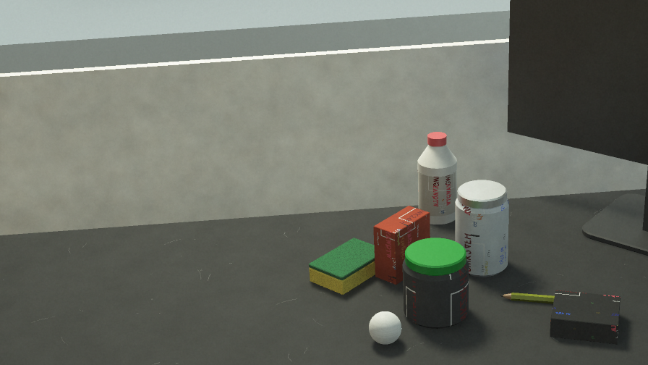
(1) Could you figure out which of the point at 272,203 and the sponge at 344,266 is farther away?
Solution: point at 272,203
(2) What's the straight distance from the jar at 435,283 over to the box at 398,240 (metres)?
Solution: 0.14
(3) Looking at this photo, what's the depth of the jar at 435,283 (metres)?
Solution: 1.32
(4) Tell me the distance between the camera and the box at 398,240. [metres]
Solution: 1.44
